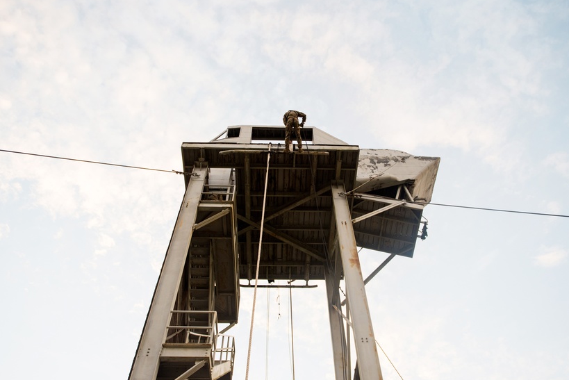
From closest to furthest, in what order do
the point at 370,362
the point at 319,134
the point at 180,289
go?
the point at 370,362, the point at 180,289, the point at 319,134

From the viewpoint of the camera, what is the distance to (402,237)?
15075 millimetres

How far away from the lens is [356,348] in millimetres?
8461

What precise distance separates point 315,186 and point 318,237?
121 inches

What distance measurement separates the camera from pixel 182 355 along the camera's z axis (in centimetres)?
833

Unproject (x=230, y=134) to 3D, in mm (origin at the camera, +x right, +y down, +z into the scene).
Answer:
(-1984, -2036, 15028)

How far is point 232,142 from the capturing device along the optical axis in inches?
532

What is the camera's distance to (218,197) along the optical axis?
11.8m

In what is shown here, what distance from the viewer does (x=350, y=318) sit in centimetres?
908

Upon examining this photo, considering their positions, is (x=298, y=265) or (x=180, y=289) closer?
(x=180, y=289)

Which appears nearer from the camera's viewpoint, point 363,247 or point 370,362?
point 370,362

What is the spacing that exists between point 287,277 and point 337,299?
3.33 meters

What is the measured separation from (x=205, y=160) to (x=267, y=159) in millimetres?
1839

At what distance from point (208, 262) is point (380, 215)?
20.9 feet

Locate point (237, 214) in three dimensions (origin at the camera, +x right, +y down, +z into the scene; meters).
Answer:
(-1.58, 0.82, 13.92)

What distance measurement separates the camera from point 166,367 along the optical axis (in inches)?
345

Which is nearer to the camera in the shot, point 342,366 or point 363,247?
point 342,366

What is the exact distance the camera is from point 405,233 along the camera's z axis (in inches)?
592

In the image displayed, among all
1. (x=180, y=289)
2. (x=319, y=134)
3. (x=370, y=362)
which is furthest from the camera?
(x=319, y=134)

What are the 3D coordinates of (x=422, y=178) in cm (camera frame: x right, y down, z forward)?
(476, -41, 1411)

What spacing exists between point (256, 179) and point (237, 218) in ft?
5.45

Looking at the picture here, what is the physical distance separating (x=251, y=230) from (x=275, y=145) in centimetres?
359

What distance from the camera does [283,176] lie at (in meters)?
13.1
